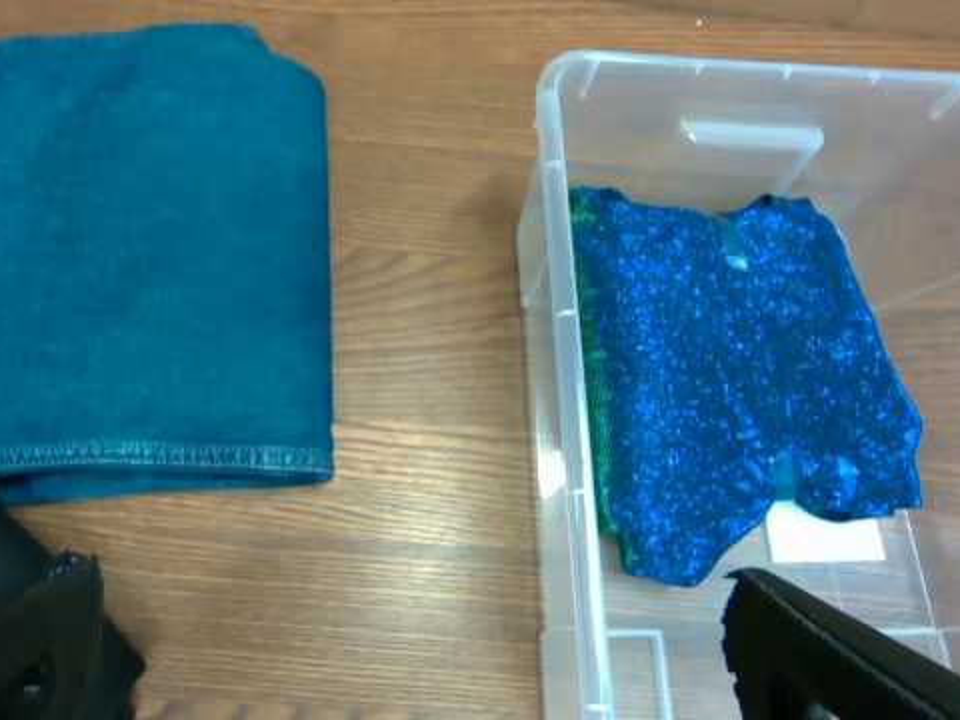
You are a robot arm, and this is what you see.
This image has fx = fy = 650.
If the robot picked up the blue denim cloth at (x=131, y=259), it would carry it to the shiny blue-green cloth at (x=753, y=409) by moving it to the right in the frame.
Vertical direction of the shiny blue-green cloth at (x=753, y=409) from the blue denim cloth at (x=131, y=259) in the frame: down
